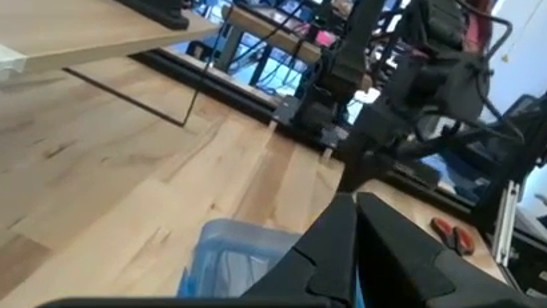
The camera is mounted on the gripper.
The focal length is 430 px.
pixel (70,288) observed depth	12 inches.
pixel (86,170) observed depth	17 inches.
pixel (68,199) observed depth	15 inches.
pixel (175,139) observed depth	22 inches.
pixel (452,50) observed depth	20 inches.
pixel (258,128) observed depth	29 inches.
